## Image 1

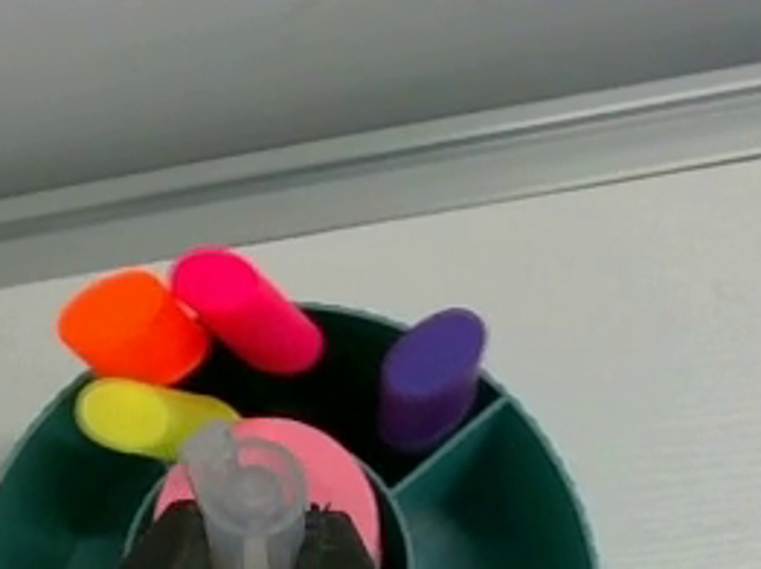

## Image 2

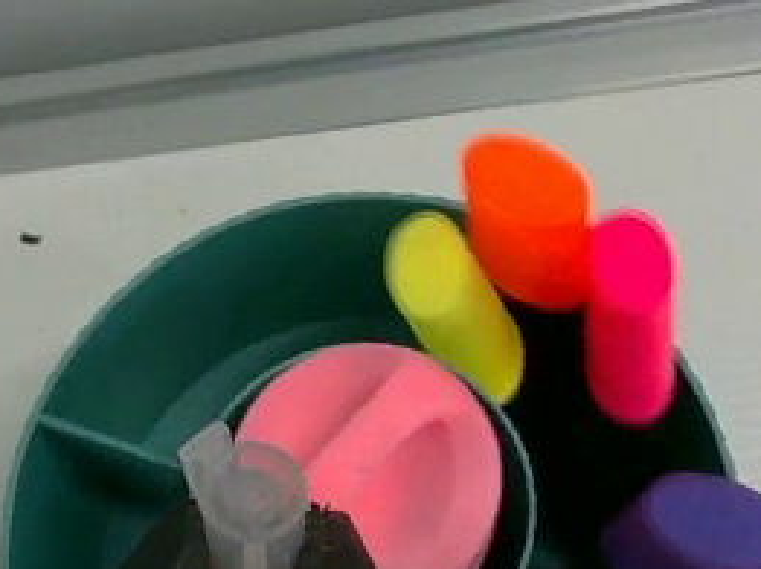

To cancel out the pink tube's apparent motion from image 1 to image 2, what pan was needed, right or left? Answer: right
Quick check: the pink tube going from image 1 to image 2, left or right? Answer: right
